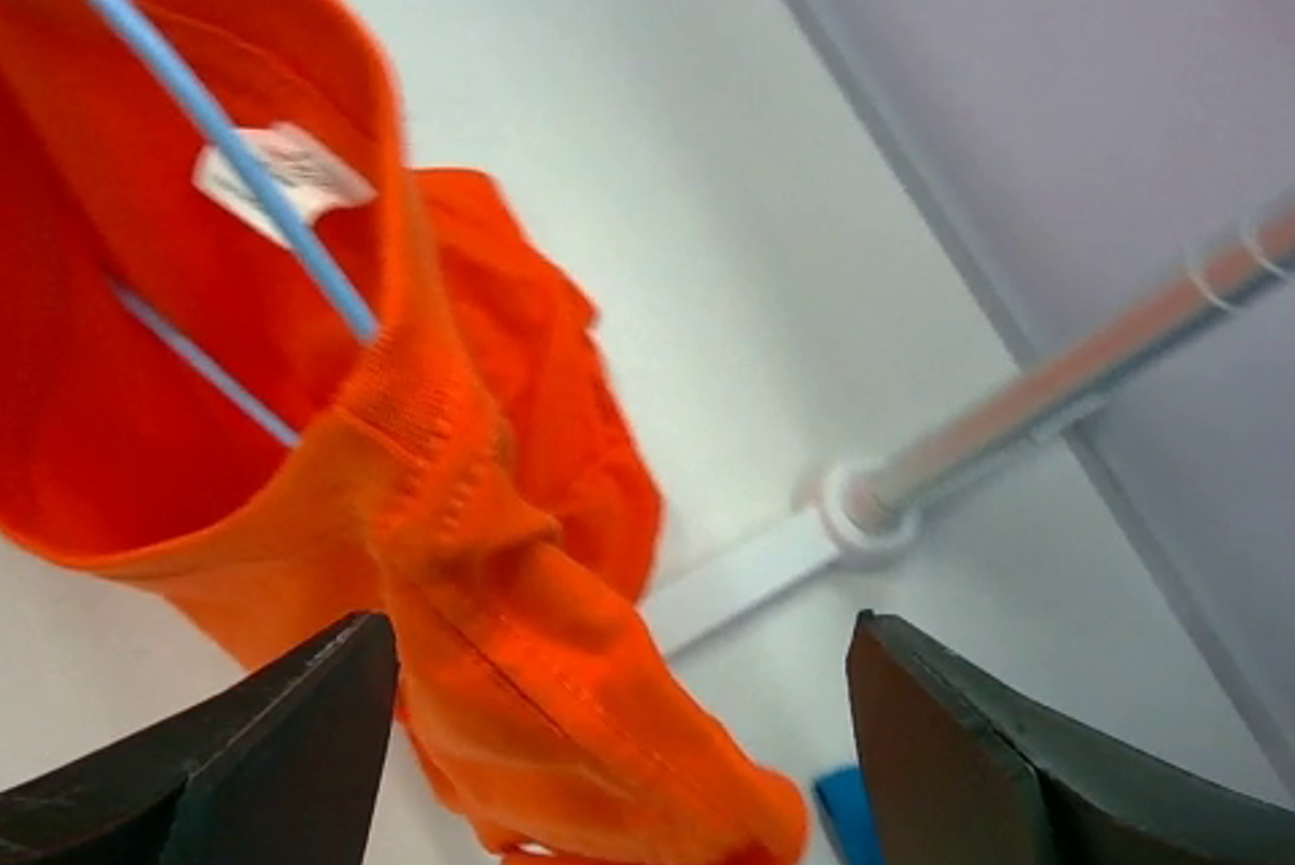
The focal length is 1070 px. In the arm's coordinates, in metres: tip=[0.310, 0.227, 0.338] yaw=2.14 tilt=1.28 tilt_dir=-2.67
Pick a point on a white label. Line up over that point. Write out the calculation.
White label: pixel (308, 168)
Going straight down, the gripper lands at: (552, 696)
Error right in the picture ≈ -0.052 m
Error up in the picture ≈ 0.094 m
Picture right, in the arm's axes = (cos(yaw), sin(yaw)) = (cos(2.14), sin(2.14)) = (-0.539, 0.842)
Picture up, in the arm's axes = (-sin(yaw), cos(yaw)) = (-0.842, -0.539)
Move = error right × picture right + error up × picture up = -0.052 × (-0.539, 0.842) + 0.094 × (-0.842, -0.539) = (-0.051, -0.094) m
New position = tip + move = (0.310, 0.227) + (-0.051, -0.094) = (0.259, 0.133) m
Length of the move = √((-0.051)² + (-0.094)²) = 0.107 m
Lined up already (within 0.02 m)? 0.107 ≥ 0.02, so no
